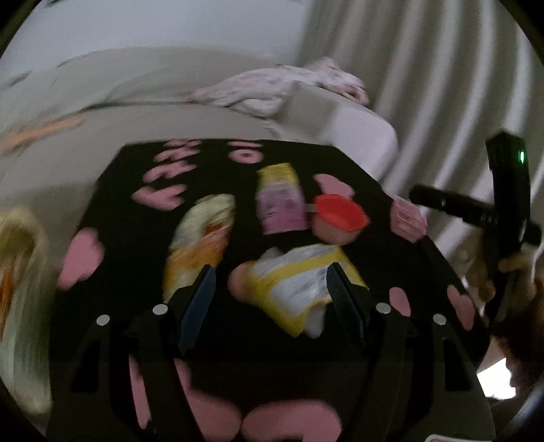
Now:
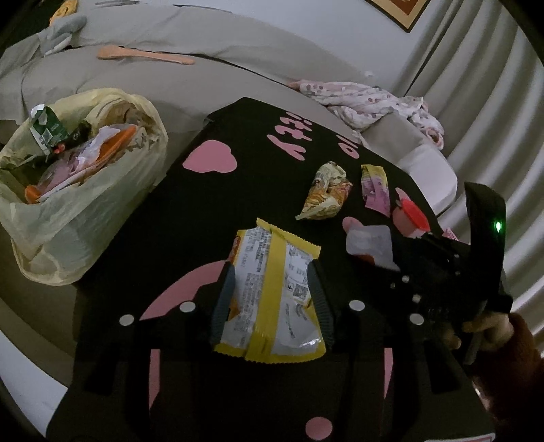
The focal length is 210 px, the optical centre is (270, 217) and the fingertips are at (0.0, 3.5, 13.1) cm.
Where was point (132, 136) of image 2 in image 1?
[12, 275]
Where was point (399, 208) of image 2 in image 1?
[314, 213]
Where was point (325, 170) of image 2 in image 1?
[193, 218]
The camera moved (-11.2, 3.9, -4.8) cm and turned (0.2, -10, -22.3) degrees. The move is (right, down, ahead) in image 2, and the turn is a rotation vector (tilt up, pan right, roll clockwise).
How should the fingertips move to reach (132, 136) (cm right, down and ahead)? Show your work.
In image 1: (12, 275)
Lens distortion: too large to triangulate
Depth ≈ 16.5 cm
Right of the camera ≈ -13.9 cm
Down from the camera ≈ -8.1 cm
From the fingertips = (right, down, depth) - fingertips = (-13.9, -8.1, 16.5) - (0.0, 3.5, 13.1) = (-13.9, -11.6, 3.4) cm
Would closing now pinch that exact spot? no
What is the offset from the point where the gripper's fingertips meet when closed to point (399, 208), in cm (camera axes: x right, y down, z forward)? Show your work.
In image 1: (314, 213)
Lens distortion: too large to triangulate
Depth ≈ 28.2 cm
Right of the camera ≈ 20.2 cm
Down from the camera ≈ -1.4 cm
From the fingertips = (right, down, depth) - fingertips = (20.2, -1.4, 28.2) - (0.0, 3.5, 13.1) = (20.2, -4.9, 15.1) cm
Would closing now pinch that exact spot? no
